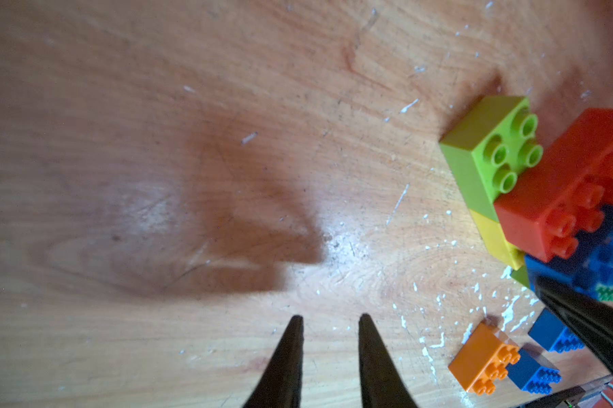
Input: What vertical correction in the tool frame aligns the tool tip with the orange brick at (x=489, y=352)? Round it.
Output: 4 inches down
Input: Teleop question: on the wrist feed, do I drive up or down to aim at the lime brick at (x=491, y=148)?
Output: up
Input: how far ahead along the gripper direction is the orange brick at (x=489, y=352)
Round it.
Output: 2 inches
Input: Estimate how far the lime brick at (x=491, y=148) sits to the left or right of the gripper tips. Round it.
Output: 3 inches right
Input: What is the depth gap between the gripper fingertips and the yellow brick at (x=500, y=248), along the approach direction only? Round it.
Output: 2 inches
Input: What distance is the lime brick at (x=491, y=148) from the camera at? Round it.
Output: 4 inches
Input: Determine the left-right offset of the orange brick at (x=489, y=352) from the fingertips. Round it.
Output: 5 inches right
Input: How far laterally do the gripper fingers have to travel to be aligned with the yellow brick at (x=500, y=248)? Round it.
Output: 4 inches right
